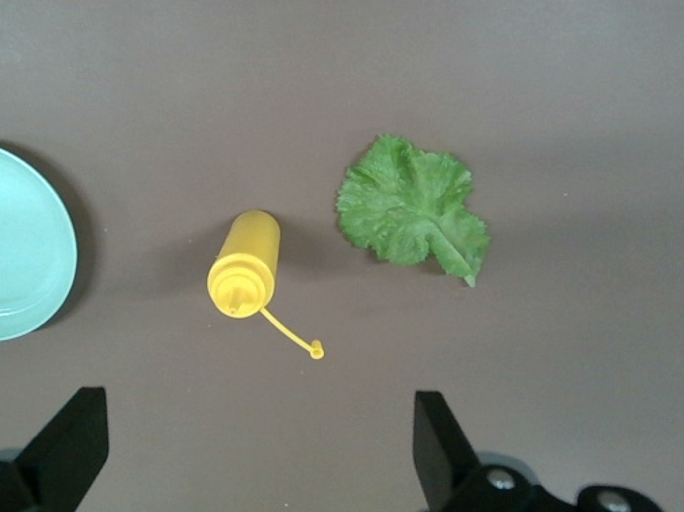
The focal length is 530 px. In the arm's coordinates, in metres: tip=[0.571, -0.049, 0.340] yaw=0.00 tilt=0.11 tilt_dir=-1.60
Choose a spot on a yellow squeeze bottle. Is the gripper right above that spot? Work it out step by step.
Yellow squeeze bottle: at (240, 283)
Where the gripper would land: (285, 194)
Gap right in the image: about -0.029 m
Gap up in the image: about -0.033 m
Image right, in the arm's axes = (cos(yaw), sin(yaw)) = (cos(0.00), sin(0.00)) = (1.000, 0.000)
Image up, in the arm's axes = (-sin(yaw), cos(yaw)) = (0.000, 1.000)
Move = gap right * image right + gap up * image up = -0.029 * (1.000, 0.000) + (-0.033) * (0.000, 1.000) = (-0.029, -0.033) m
New position = tip + move = (0.571, -0.049) + (-0.029, -0.033) = (0.542, -0.082) m
Length of the move = sqrt((-0.029)^2 + (-0.033)^2) = 0.044 m
Lined up (within 0.02 m)? 0.044 >= 0.02, so no
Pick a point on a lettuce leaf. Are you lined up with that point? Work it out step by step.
Lettuce leaf: at (400, 203)
Where the gripper would land: (285, 194)
Gap right in the image: about 0.107 m
Gap up in the image: about -0.010 m
Image right, in the arm's axes = (cos(yaw), sin(yaw)) = (cos(0.00), sin(0.00)) = (1.000, 0.000)
Image up, in the arm's axes = (-sin(yaw), cos(yaw)) = (0.000, 1.000)
Move = gap right * image right + gap up * image up = 0.107 * (1.000, 0.000) + (-0.010) * (0.000, 1.000) = (0.107, -0.010) m
New position = tip + move = (0.571, -0.049) + (0.107, -0.010) = (0.678, -0.059) m
Length of the move = sqrt(0.107^2 + (-0.010)^2) = 0.107 m
Lined up (within 0.02 m)? 0.107 >= 0.02, so no
